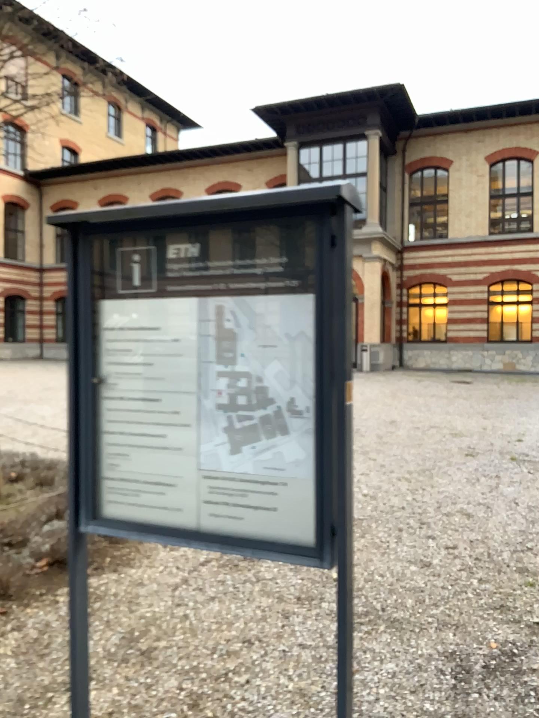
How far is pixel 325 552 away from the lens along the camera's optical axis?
1873 mm

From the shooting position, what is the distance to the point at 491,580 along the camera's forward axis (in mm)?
3727

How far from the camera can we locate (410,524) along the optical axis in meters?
4.72

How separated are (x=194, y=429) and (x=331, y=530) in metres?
0.56

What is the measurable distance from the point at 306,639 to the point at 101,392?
1703 millimetres

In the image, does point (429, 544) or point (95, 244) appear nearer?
point (95, 244)

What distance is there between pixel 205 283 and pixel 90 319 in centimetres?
49

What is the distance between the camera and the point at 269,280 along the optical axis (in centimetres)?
194

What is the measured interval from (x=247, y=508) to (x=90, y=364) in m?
0.78

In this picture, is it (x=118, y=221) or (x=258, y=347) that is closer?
(x=258, y=347)

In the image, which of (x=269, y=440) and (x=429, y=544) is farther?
(x=429, y=544)

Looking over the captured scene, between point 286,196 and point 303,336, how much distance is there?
0.43 metres

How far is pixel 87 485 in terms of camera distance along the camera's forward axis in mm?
2230

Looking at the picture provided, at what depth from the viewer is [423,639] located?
305cm

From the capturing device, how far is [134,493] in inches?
85.0

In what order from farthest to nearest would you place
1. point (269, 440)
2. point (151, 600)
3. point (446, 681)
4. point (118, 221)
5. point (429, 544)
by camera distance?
point (429, 544)
point (151, 600)
point (446, 681)
point (118, 221)
point (269, 440)

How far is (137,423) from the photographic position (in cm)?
215

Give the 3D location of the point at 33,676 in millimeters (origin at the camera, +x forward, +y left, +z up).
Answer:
(2680, 1039, -1440)

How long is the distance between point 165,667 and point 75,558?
2.91 feet

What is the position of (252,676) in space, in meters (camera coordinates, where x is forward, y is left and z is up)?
(2.70, 0.07, -1.45)

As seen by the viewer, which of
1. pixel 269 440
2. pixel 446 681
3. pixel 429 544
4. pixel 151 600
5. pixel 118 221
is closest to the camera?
pixel 269 440

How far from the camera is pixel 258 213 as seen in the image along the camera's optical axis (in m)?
1.89

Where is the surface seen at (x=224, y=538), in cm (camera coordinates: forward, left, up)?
(199, 14, -62)
